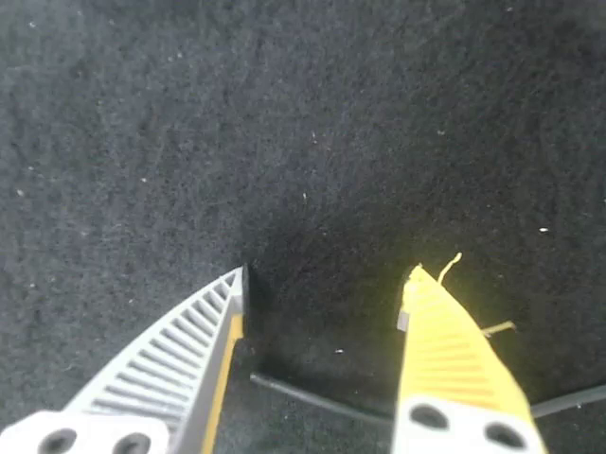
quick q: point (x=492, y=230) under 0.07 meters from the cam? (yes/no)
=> no
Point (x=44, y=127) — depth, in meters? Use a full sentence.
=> From where the picture was taken, point (x=44, y=127) is about 0.113 meters away.
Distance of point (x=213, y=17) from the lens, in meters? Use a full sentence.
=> Relative to the camera, point (x=213, y=17) sits at a depth of 0.108 meters.
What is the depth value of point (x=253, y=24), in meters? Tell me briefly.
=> Point (x=253, y=24) lies at roughly 0.109 meters from the camera.
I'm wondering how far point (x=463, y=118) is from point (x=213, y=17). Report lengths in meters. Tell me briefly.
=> Between point (x=213, y=17) and point (x=463, y=118), the distance is 0.069 meters.
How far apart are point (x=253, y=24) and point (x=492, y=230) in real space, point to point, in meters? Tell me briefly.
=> The estimated distance from point (x=492, y=230) to point (x=253, y=24) is 0.085 meters.
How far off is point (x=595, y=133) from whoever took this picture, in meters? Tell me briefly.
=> The photo places point (x=595, y=133) at a depth of 0.116 meters.
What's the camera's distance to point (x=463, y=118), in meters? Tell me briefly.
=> Measured from the camera, point (x=463, y=118) is 0.114 meters away.
